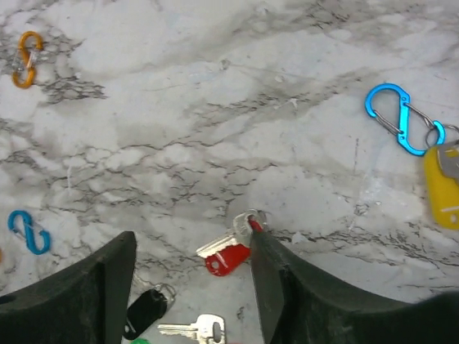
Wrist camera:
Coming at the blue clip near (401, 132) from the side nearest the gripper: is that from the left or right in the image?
Left.
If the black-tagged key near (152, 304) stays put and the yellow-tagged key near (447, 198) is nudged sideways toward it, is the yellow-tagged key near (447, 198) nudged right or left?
Left.
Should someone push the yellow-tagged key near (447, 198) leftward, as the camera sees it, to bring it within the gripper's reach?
Yes.
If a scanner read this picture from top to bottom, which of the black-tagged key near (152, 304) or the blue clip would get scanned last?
The black-tagged key.
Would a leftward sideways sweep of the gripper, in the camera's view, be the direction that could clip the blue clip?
No.
